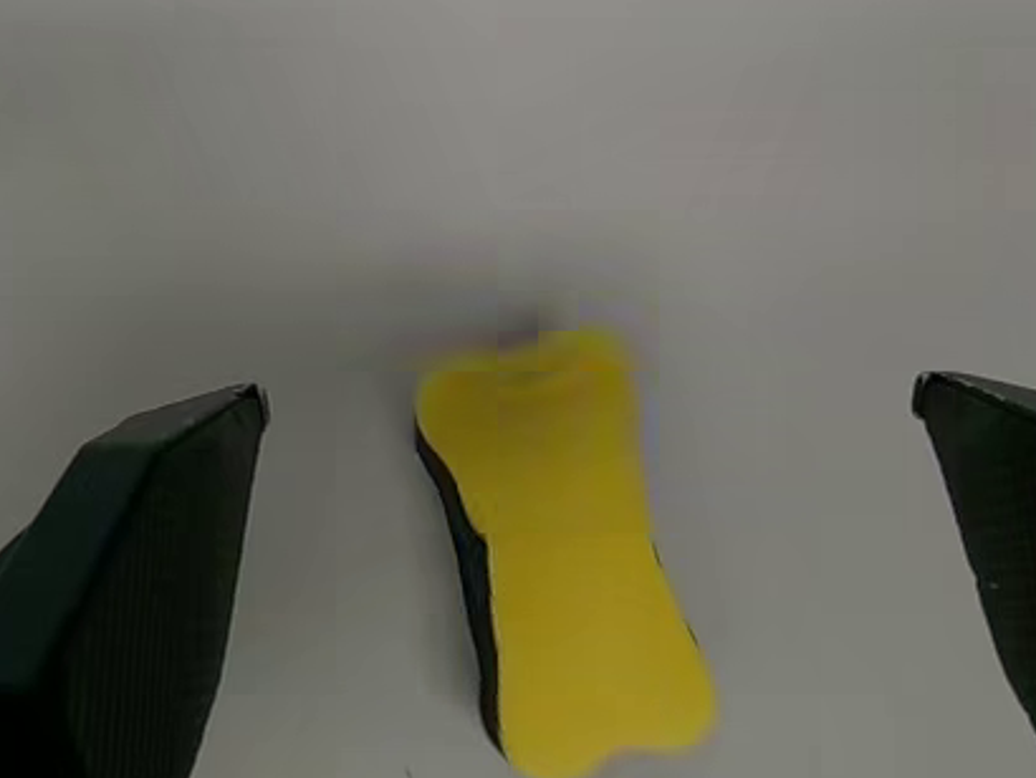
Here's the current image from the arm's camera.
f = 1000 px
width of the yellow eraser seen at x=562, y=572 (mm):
32
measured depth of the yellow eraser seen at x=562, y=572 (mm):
160
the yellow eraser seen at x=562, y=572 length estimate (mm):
67
